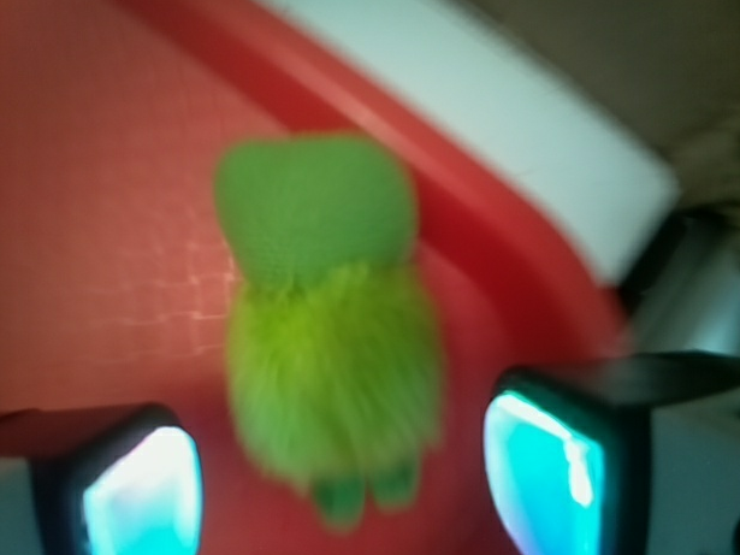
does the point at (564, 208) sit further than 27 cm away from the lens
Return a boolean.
False
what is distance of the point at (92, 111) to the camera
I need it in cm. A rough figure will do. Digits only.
10
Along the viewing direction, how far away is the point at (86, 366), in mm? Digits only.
91
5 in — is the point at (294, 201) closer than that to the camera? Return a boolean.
True
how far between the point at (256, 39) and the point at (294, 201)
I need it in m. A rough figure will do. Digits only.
0.04
